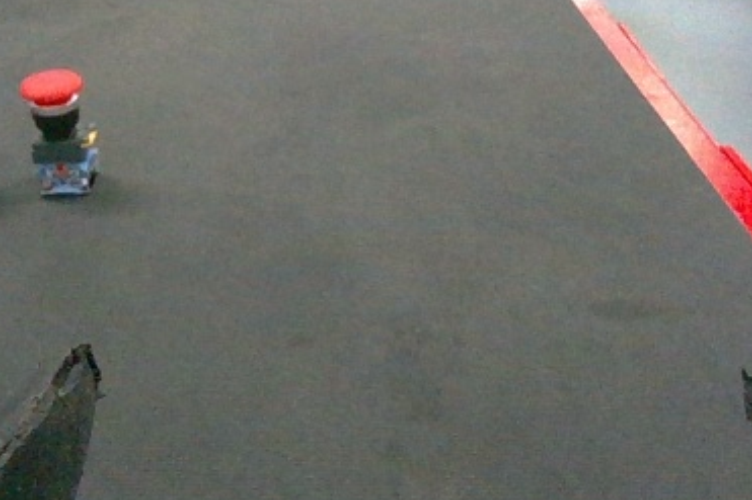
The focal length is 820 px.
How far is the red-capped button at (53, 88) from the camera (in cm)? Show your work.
Physical size ≈ 3.8 cm
Endpoints: (21, 88), (82, 88)
Size in pixels = 82 - 21 = 61 px
Depth = focal length * physical size / size in pixels = 820 * 3.8 / 61 = 51.1 cm
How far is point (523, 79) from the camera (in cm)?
72.8
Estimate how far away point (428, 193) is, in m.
0.55
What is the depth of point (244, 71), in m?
0.73
